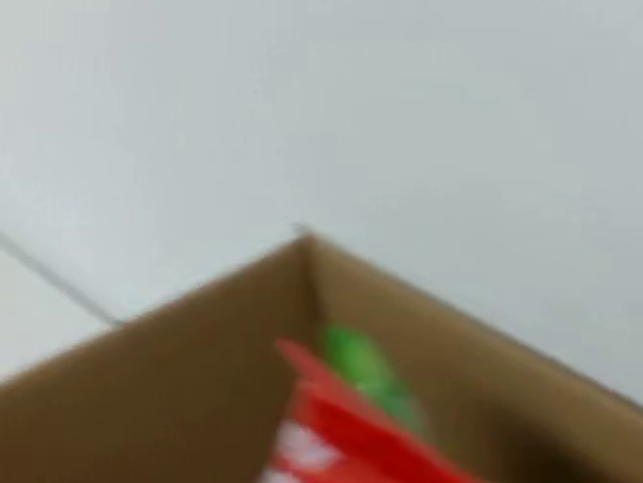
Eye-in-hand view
Let me know the depth of the point at <477, 369>. Round it. -> ~33 cm
Guess how far the point at <98, 107> is from the lens. Round it. -> ~55 cm
What's the spatial distance between the point at <378, 279> and the point at <98, 107>? Round it. -> ~24 cm
